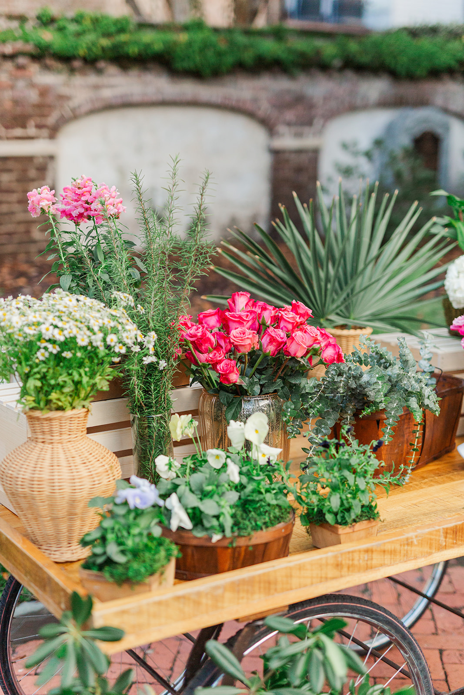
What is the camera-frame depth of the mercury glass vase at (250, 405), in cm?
147.1
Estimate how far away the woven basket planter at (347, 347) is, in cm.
185.8
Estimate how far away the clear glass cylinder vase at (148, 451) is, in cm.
143.0
